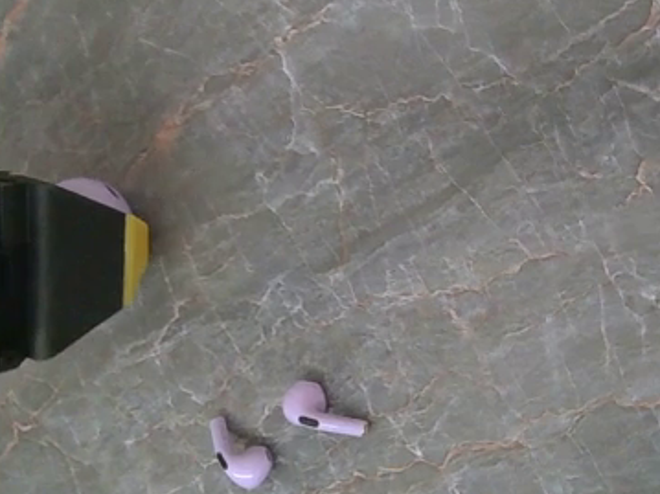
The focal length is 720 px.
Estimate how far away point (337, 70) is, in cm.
26.9
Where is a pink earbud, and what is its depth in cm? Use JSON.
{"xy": [247, 465], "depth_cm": 26.6}
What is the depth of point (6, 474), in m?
0.328
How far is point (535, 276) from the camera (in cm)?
23.9
